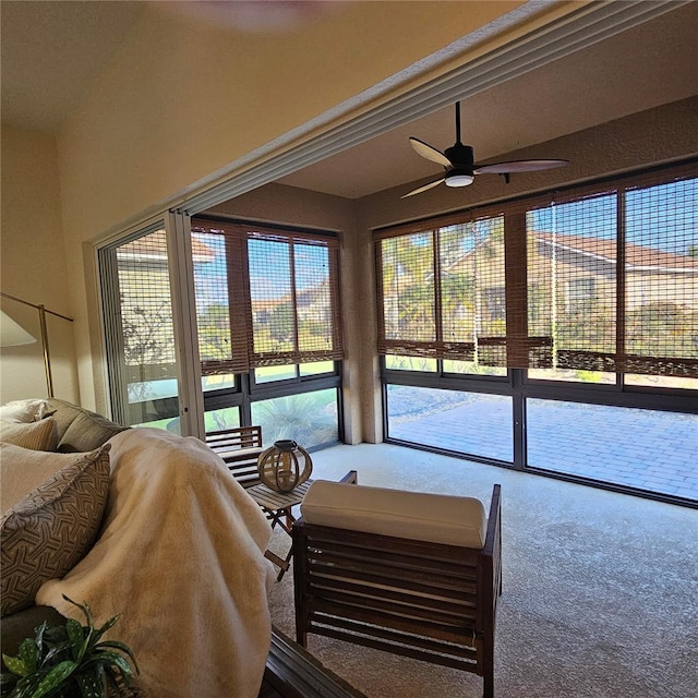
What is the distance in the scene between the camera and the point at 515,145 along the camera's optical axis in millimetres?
3527

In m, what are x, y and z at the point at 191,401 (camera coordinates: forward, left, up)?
(2.52, 0.91, -0.31)

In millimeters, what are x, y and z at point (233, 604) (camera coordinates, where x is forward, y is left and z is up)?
(1344, 356, -792)

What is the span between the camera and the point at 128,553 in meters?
1.19

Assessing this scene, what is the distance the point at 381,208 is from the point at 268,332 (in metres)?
1.81

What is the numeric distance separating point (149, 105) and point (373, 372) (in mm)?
3344

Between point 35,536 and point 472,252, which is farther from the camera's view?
point 472,252

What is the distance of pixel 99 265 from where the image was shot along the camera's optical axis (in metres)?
3.40

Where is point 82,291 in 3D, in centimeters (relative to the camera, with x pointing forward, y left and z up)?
(349, 215, 46)

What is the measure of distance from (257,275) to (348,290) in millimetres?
1135

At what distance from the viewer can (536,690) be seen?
64.8 inches

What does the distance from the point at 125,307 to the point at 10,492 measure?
5.76ft

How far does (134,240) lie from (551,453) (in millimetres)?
3752

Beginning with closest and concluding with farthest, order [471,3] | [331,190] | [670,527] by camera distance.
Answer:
1. [471,3]
2. [670,527]
3. [331,190]

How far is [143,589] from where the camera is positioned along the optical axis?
1.17m

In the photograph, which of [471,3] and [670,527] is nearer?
[471,3]

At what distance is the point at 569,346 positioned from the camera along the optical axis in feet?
11.4

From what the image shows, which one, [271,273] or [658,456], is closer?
[658,456]

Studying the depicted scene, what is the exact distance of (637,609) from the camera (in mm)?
2068

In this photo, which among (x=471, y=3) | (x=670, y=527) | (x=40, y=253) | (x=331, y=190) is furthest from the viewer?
(x=331, y=190)

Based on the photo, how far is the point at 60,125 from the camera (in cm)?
346

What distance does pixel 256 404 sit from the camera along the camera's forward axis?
4.26 meters

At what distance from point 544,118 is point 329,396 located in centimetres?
330
